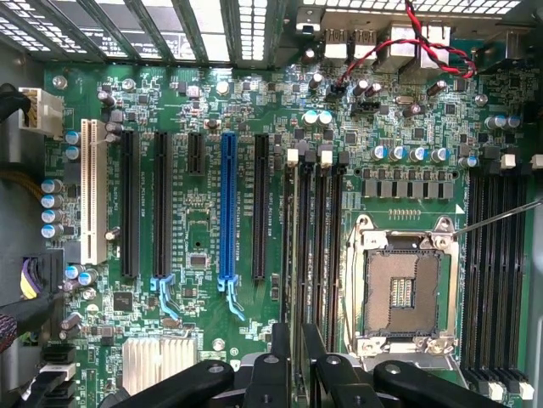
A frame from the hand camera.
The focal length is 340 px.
What's the camera's distance to pixel (204, 124)?
(A) 46.3 cm (B) 4.6 cm (C) 21.5 cm (D) 9.9 cm
(C)
Work out how far pixel (515, 324) is from pixel (87, 277).
(A) 19.2 cm (B) 12.9 cm (C) 28.6 cm
(C)
what depth is pixel (209, 231) at
(A) 45.3 cm (B) 21.8 cm
(B)
Camera-to-pixel (515, 324) range?
(A) 67.5 cm (B) 39.2 cm (C) 116.1 cm (D) 22.8 cm
(D)
depth from camera for pixel (87, 277)
(A) 30.6 cm (B) 67.4 cm (C) 45.4 cm (D) 20.6 cm
(D)
Estimate how far from the lens pixel (500, 190) is.
(A) 22.3 cm (B) 38.4 cm
(A)
what is distance of pixel (377, 138) to the camera
(A) 11.7 cm (B) 3.3 cm (C) 22.1 cm (D) 6.2 cm
(C)
